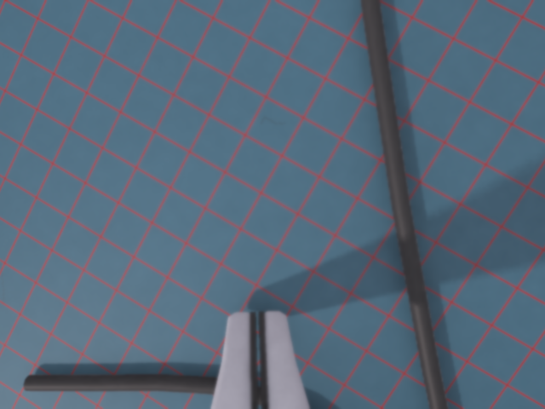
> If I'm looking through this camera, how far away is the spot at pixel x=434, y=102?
Roughly 100 mm.
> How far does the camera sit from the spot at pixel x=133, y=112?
Roughly 106 mm.
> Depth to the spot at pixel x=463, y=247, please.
Roughly 101 mm.
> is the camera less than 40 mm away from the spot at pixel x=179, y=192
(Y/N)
N.
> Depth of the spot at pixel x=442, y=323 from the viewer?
Roughly 103 mm.
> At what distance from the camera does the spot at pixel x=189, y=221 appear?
Roughly 107 mm.
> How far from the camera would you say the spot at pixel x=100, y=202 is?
Roughly 109 mm.
